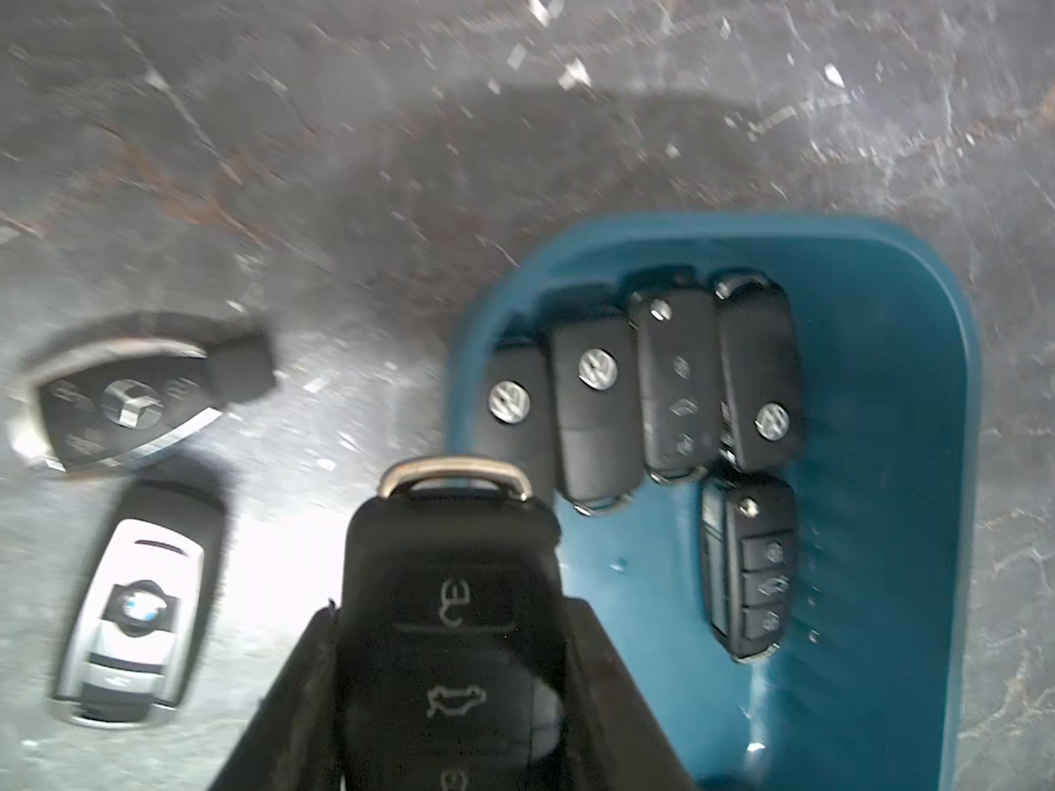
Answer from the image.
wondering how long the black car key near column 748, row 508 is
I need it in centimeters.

6.9 centimeters

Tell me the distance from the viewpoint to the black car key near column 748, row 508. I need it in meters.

0.211 meters

